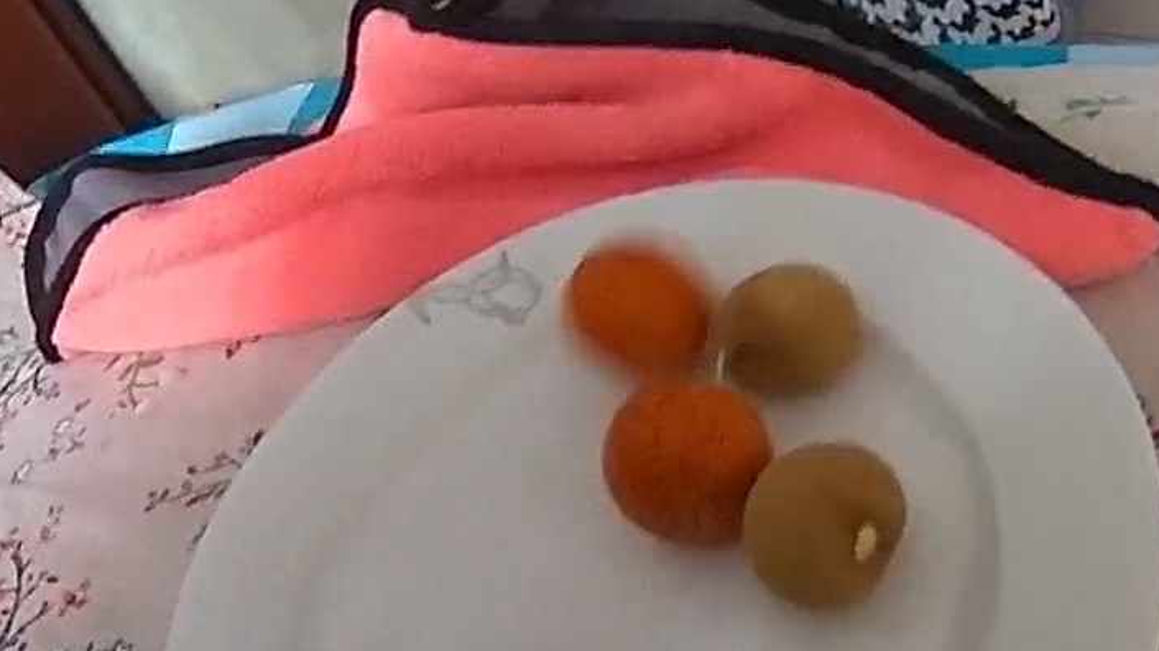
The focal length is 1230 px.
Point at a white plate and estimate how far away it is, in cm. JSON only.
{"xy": [420, 554], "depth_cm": 26.0}
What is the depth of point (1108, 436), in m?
0.206
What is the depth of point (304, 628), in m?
0.256
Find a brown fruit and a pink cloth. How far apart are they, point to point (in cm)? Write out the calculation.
Brown fruit: at (831, 508), depth ≈ 20.4 cm
Pink cloth: at (456, 145), depth ≈ 31.1 cm
Difference in the image plane ≈ 11.9 cm
Depth difference = 31.1 - 20.4 = 10.7 cm
Total distance = sqrt(difference in the image plane^2 + depth difference^2) = sqrt(11.9^2 + 10.7^2) = 16.0 cm
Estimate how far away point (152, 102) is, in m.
0.509
